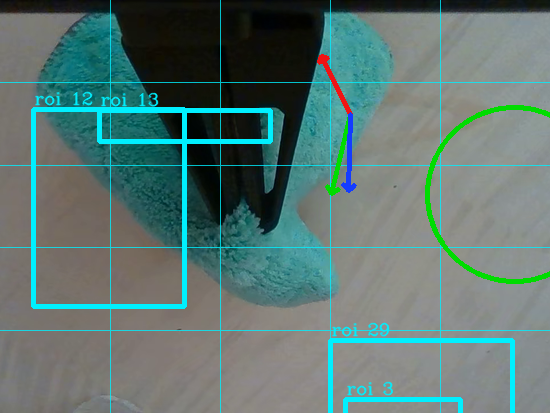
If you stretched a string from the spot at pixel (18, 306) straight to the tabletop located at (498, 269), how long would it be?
32.7 cm
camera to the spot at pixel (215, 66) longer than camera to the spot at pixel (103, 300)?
no
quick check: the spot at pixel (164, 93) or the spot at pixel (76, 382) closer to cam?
the spot at pixel (164, 93)
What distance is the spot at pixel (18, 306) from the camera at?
25.0 cm
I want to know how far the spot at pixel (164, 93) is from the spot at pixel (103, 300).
21.6 cm
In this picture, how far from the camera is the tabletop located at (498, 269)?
24.8 cm
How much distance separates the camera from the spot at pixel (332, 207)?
23.4 cm
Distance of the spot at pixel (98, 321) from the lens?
25.4 cm
